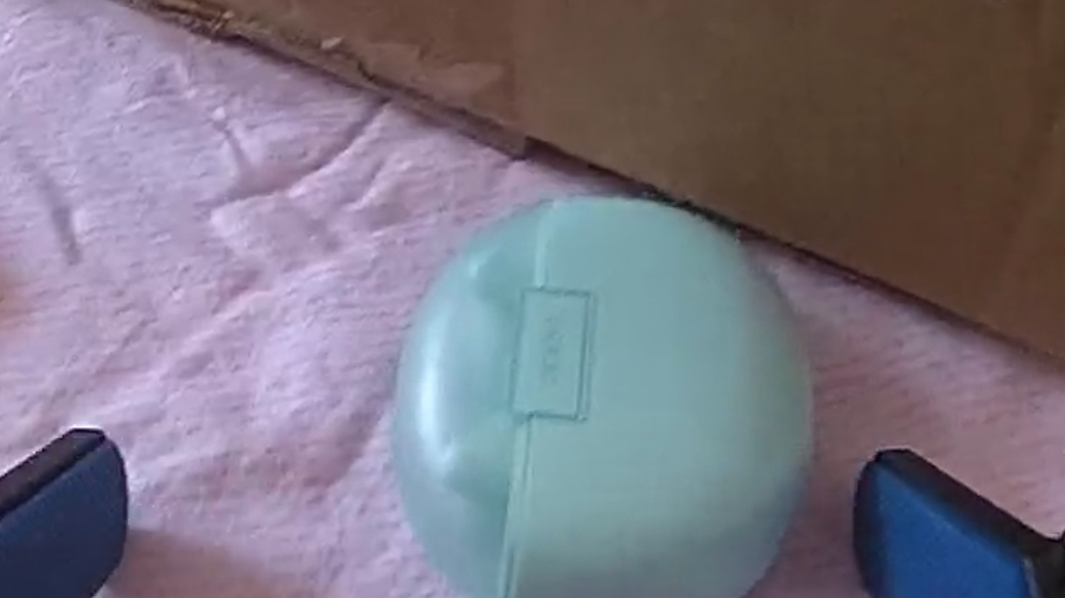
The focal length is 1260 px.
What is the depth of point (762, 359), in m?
0.13
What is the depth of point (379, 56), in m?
0.19
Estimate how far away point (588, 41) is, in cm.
16.5
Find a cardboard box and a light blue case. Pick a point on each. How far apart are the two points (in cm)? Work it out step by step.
Cardboard box: at (1006, 69), depth ≈ 13.2 cm
Light blue case: at (604, 396), depth ≈ 12.4 cm
Difference across the image ≈ 5.7 cm
Depth difference = 13.2 − 12.4 = 0.8 cm
Distance = √(difference across the image² + depth difference²) = √(5.7² + 0.8²) = 5.8 cm
